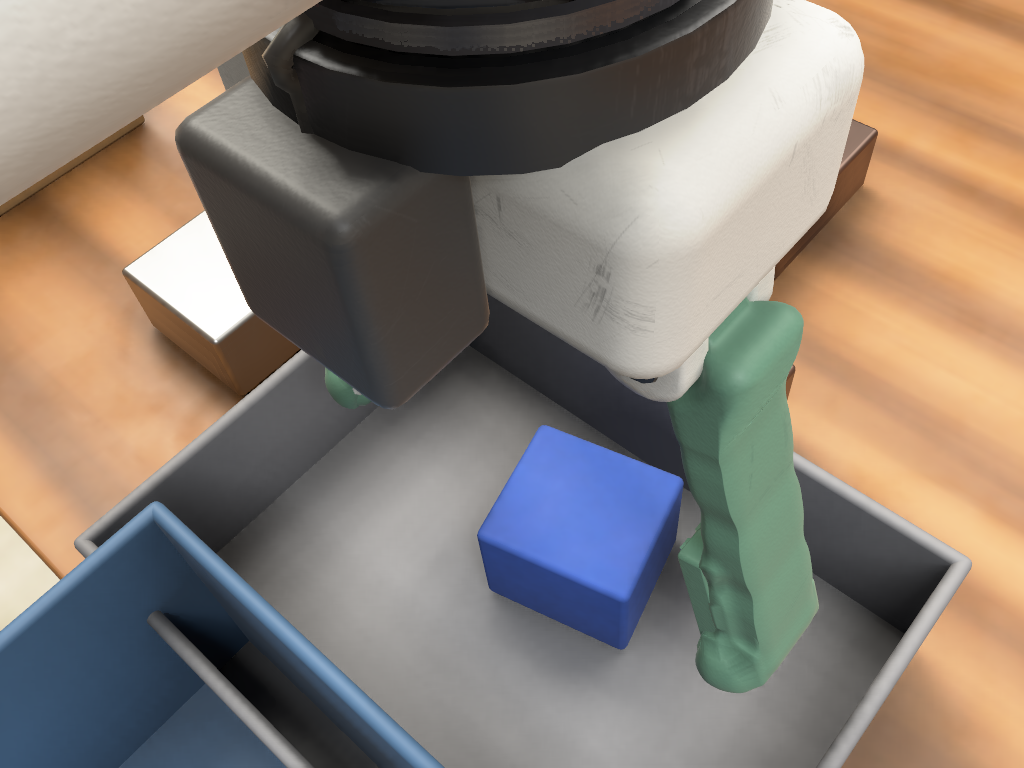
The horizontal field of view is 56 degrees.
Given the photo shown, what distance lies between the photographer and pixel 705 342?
13.7cm

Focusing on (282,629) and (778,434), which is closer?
(778,434)

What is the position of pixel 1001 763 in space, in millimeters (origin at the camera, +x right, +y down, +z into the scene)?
(129, 100, 255)

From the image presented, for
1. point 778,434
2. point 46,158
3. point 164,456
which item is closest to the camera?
point 46,158

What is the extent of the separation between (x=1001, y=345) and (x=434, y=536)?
205 mm

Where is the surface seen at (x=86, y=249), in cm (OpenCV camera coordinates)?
(-17.4, -5.5, 39.5)

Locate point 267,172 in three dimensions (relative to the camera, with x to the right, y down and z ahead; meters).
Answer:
(-0.028, -0.024, 0.110)

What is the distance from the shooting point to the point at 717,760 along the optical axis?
25.2cm

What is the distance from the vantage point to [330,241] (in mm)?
105

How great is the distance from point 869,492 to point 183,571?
0.205 meters

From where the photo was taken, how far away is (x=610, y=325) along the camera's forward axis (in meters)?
0.118

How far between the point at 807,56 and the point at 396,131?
0.163 feet

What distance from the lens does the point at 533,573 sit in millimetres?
256

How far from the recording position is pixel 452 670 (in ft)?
0.890

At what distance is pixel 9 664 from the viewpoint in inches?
8.22

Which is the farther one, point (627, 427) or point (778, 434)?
point (627, 427)

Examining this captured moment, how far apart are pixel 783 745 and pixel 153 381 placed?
0.244 m

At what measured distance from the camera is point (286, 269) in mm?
120

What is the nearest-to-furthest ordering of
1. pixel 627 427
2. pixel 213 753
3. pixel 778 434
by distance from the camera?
pixel 778 434 → pixel 213 753 → pixel 627 427

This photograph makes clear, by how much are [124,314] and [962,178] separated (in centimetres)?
33.2

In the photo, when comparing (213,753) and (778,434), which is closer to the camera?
(778,434)

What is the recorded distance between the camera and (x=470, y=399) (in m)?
0.326

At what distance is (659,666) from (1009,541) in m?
0.116
